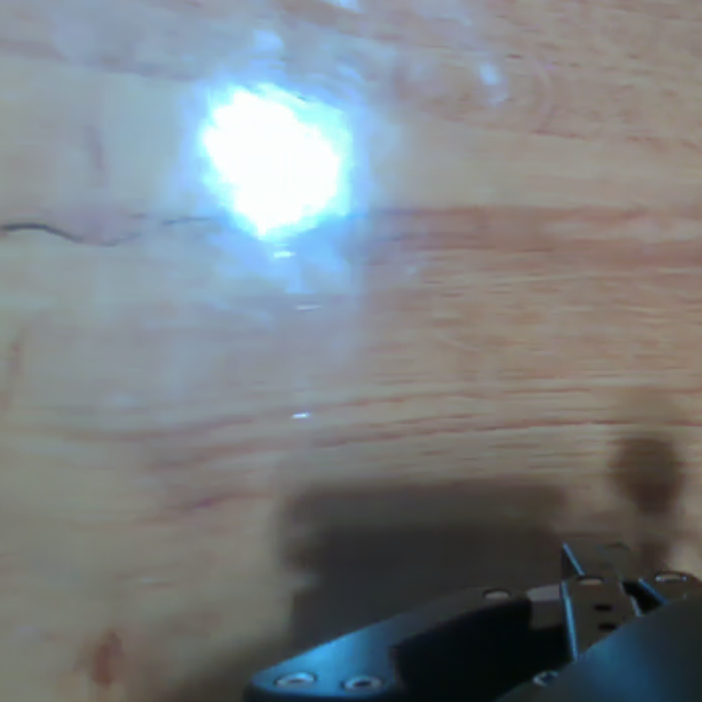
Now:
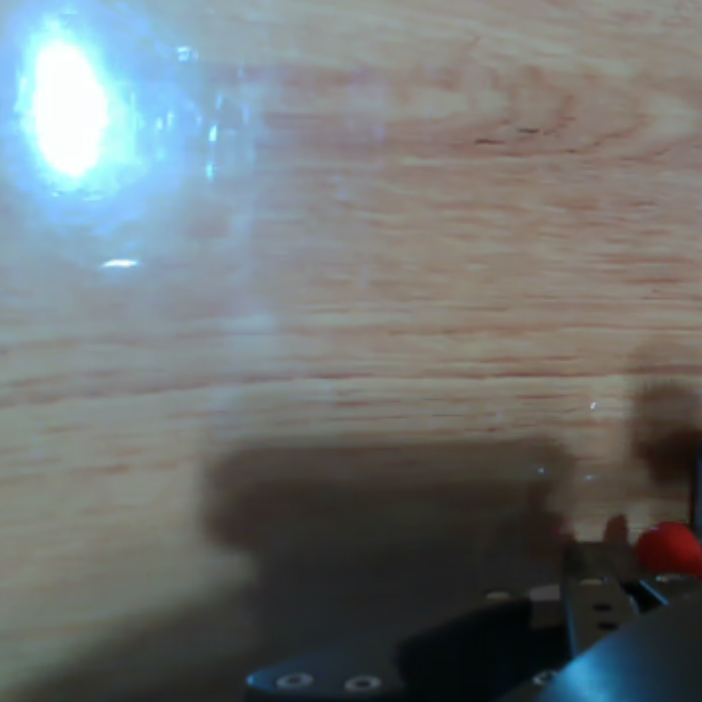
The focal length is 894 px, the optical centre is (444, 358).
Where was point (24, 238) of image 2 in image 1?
[416, 325]
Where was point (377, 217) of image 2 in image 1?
[643, 310]
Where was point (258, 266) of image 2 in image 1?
[562, 344]
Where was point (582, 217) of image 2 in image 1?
out of view
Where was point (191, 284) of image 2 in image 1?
[517, 356]
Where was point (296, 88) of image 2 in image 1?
[592, 221]
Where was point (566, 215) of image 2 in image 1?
out of view
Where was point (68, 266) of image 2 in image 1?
[441, 344]
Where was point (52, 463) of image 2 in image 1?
[425, 476]
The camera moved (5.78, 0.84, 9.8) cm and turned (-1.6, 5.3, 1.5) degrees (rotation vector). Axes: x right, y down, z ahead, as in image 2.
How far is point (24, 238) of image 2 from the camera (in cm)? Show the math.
Same point in image 1: (416, 325)
Lens distortion: small
Without the rotation = (416, 325) rotated by (1.6, -5.3, -1.5) degrees = (331, 301)
Shift in x = 331 − 24 = 307 px
Pixels from centre = 331 − 444 = -113 px
Depth = (focal length × move right − pixels from centre × move ahead) / shift = (894 × 5.78 − (-113) × 9.8) / 307 = (5167.32 − (-1107.4)) / 307 = 6274.72 / 307 = 20.4 cm
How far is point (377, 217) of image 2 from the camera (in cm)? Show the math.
Same point in image 1: (643, 310)
Lens distortion: small
Without the rotation = (643, 310) rotated by (1.6, -5.3, -1.5) degrees = (556, 282)
Shift in x = 556 − 377 = 179 px
Pixels from centre = 556 − 444 = 112 px
Depth = (focal length × move right − pixels from centre × move ahead) / shift = (894 × 5.78 − 112 × 9.8) / 179 = (5167.32 − 1097.6) / 179 = 4069.72 / 179 = 22.7 cm
